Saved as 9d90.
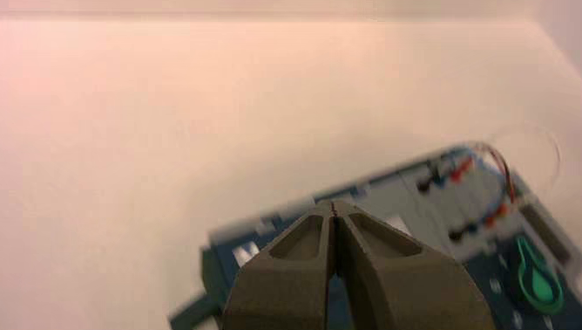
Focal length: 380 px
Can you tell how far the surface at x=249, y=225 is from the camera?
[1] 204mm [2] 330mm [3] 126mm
2
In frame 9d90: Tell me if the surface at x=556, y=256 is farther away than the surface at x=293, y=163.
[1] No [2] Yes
1
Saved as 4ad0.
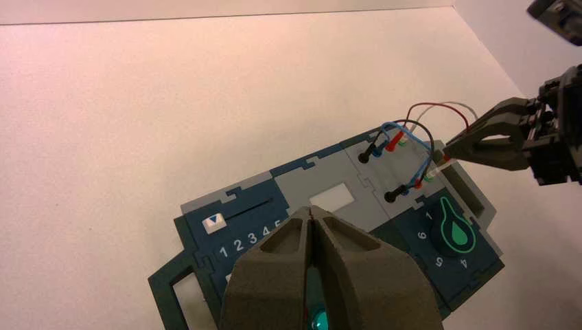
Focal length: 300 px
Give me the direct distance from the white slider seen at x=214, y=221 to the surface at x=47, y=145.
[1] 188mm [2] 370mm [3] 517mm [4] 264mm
4
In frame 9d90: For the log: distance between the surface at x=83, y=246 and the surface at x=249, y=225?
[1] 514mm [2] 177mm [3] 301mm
2
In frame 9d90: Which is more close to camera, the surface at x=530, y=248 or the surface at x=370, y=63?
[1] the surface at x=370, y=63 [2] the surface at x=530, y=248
2
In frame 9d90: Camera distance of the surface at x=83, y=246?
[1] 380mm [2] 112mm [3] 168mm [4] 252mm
1
